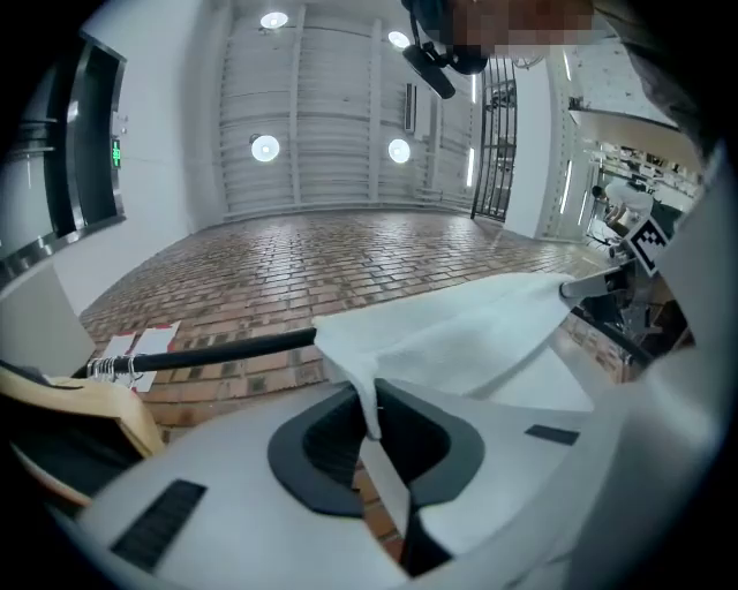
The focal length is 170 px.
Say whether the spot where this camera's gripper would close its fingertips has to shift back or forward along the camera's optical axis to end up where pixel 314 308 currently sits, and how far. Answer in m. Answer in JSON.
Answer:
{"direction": "forward", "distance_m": 0.455}

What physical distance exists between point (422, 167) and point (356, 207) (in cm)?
238.2

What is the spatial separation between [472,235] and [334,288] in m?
1.786

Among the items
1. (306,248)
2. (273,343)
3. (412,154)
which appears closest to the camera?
(273,343)

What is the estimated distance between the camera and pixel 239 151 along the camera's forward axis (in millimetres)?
2455

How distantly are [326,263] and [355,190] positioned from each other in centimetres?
376.6

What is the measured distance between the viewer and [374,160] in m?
3.624

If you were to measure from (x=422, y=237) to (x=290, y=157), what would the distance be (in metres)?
3.512

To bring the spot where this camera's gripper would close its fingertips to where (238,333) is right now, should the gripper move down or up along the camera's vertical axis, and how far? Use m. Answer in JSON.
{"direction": "down", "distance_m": 0.071}

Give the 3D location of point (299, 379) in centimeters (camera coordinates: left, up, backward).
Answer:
(14.9, -19.3, -34.4)

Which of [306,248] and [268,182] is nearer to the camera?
[306,248]

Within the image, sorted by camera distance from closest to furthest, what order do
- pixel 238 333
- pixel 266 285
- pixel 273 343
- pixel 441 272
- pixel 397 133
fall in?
1. pixel 273 343
2. pixel 238 333
3. pixel 266 285
4. pixel 441 272
5. pixel 397 133

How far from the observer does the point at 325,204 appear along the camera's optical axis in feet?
11.571

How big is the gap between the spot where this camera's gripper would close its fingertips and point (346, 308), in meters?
0.466

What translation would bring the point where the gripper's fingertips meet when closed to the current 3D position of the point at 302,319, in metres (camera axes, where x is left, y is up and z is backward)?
(0.207, -0.032, -0.402)

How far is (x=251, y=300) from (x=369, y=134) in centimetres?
464.0

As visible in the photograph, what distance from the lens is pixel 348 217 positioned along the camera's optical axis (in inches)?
93.30

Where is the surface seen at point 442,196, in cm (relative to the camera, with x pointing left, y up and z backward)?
(-225.1, 288.2, -460.1)

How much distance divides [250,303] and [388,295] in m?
0.513

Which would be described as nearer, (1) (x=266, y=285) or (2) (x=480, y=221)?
(1) (x=266, y=285)

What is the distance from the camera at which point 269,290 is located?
64.6 cm

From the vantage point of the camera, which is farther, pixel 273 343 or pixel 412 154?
pixel 412 154

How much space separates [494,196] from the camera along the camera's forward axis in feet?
9.564

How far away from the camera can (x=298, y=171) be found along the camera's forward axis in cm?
312.3

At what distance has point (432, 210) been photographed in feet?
13.147

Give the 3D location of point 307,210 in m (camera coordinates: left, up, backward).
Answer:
(1.253, 1.714, -3.330)

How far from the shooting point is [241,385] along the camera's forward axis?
311 millimetres
